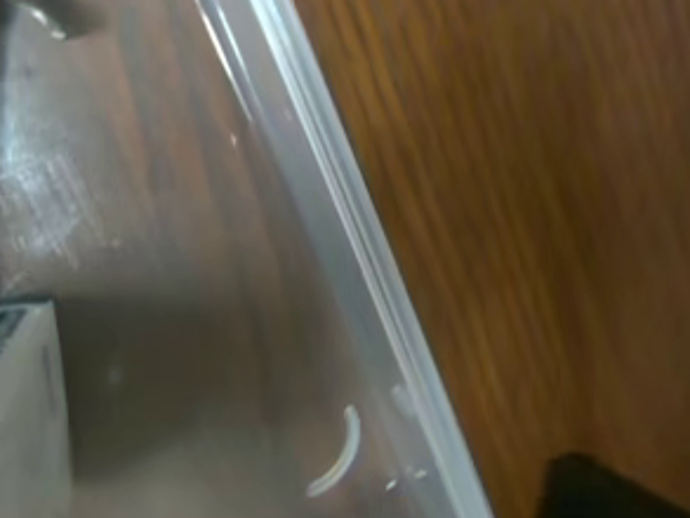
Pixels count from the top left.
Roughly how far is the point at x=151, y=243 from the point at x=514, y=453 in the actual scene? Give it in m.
roughly 0.158 meters
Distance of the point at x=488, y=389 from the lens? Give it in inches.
Around 11.7 inches.
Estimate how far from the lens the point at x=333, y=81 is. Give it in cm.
It's about 25.2 centimeters away.
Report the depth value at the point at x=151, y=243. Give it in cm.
The camera is 25.6 centimeters from the point at x=151, y=243.
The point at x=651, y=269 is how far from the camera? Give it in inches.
Somewhere near 11.6 inches.
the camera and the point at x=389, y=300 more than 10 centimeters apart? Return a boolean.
true
